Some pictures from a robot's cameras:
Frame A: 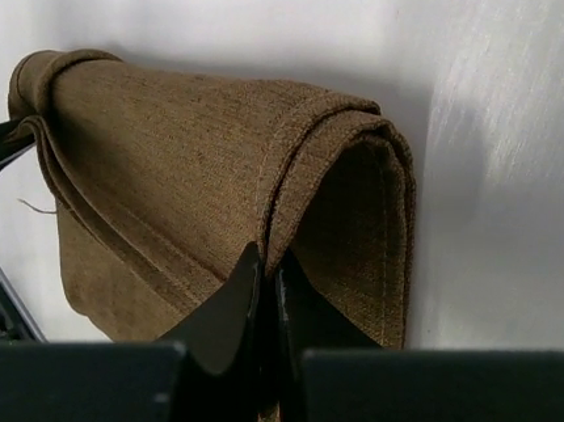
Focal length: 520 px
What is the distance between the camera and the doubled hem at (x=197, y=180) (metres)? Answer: 0.167
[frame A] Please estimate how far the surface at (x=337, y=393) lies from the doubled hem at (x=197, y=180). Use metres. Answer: 0.140
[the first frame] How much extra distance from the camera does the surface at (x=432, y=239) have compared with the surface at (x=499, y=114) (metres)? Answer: 0.022
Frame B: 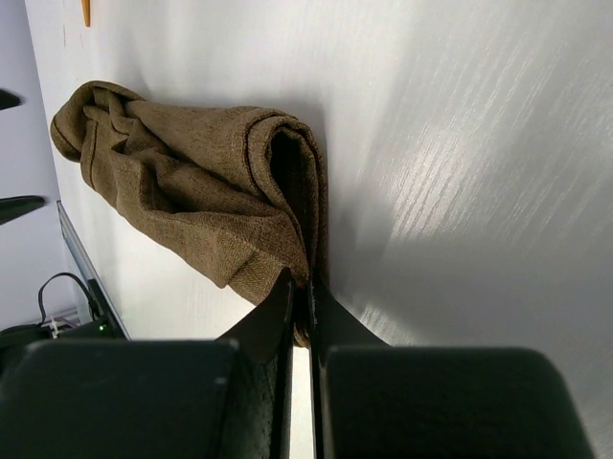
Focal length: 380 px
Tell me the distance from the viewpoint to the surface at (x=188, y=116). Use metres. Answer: 0.165
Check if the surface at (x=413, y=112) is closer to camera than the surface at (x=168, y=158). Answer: Yes
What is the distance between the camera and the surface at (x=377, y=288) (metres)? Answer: 0.130
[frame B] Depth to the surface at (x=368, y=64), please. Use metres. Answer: 0.112
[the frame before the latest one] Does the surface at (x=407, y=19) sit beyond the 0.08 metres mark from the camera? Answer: Yes
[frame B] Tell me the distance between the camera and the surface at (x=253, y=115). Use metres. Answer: 0.128
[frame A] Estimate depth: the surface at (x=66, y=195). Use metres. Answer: 0.245
